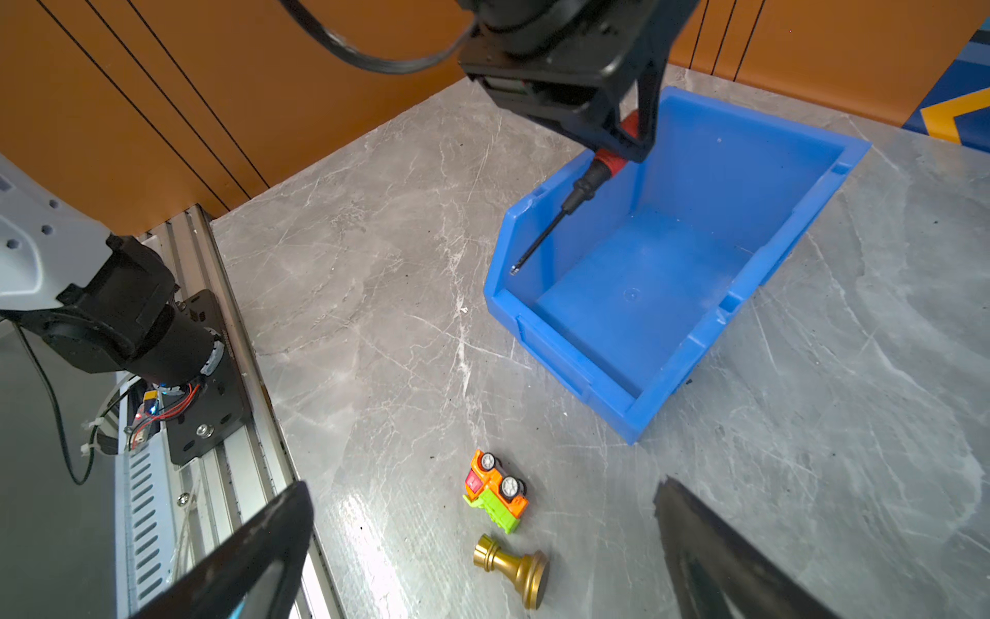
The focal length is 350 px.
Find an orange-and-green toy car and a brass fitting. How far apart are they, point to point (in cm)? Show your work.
Orange-and-green toy car: at (496, 491), depth ≈ 23.5 cm
Brass fitting: at (524, 570), depth ≈ 21.0 cm
Difference in the image plane ≈ 3.6 cm
Depth difference = 23.5 - 21.0 = 2.5 cm
Distance = √(difference in the image plane² + depth difference²) = √(3.6² + 2.5²) = 4.4 cm
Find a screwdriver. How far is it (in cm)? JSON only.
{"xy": [606, 164], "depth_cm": 20.2}
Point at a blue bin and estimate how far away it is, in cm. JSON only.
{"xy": [624, 297], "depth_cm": 32.7}
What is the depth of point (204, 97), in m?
0.491
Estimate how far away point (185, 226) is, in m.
0.530
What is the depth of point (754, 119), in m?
0.271
